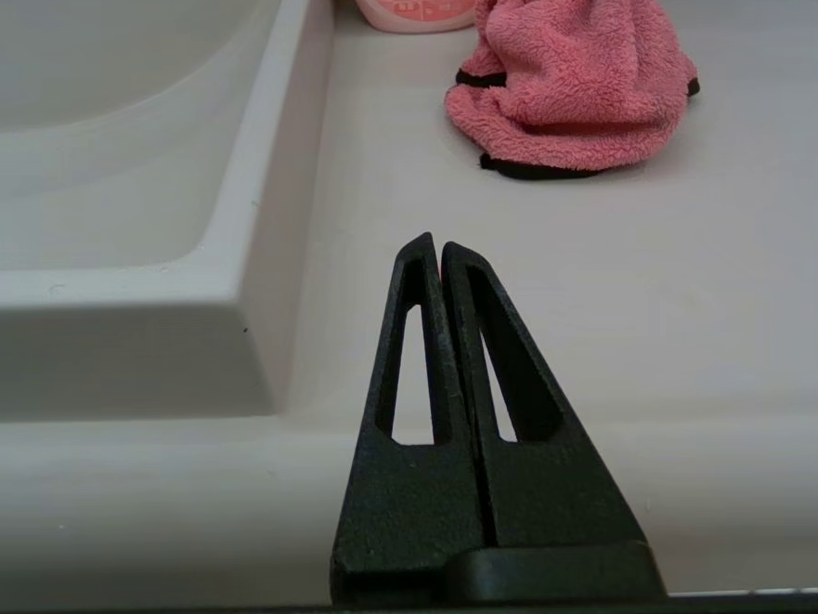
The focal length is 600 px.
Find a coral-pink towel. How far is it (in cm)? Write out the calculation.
Position in the image: (569, 65)
Opposite edges: (467, 138), (664, 12)
Size in the image = sqrt((664 - 467)^2 + (138 - 12)^2) = 234 px
Actual size: about 12.1 cm
Depth = focal length * actual size / size in the image = 600 * 12.1 / 234 = 31.0 cm
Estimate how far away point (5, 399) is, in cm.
20.1
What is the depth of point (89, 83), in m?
0.41
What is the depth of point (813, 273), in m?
0.25
